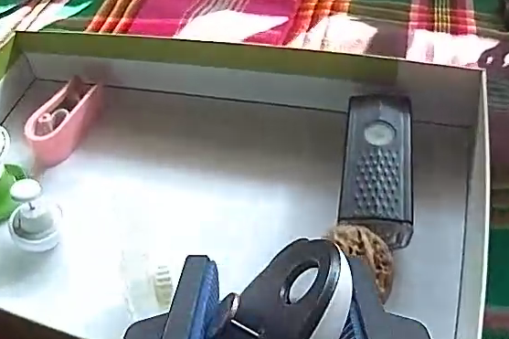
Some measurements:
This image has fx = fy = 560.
Query: In a right-to-left scan of the image, is the dark remote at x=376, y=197 met before or after the midpoint?
Result: before
Query: Splitting the image down the middle and listing items per half, on which half's list, right or left, does the dark remote not appear?
Result: left
